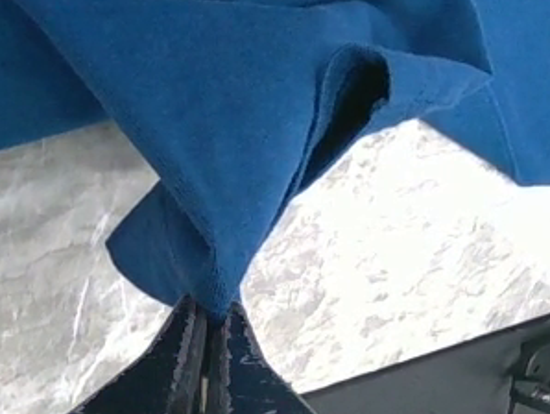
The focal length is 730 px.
Operator: Is pixel (72, 89) located more distant from the camera compared to pixel (447, 276)? Return JSON.
Robot: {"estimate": false}
Operator: What's the distance to pixel (351, 396) from the camera position? Measure in millimetres. No need to be exact. Return JSON.
Robot: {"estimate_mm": 357}
Operator: What distance is pixel (61, 43) from the camera at? Measure in millimetres. No need to be exact. Return JSON.
Robot: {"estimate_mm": 181}
Operator: How far into the scene is pixel (281, 326), counting from the camera? Measure in millimetres. No need to be exact. Return JSON.
Robot: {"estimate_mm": 310}
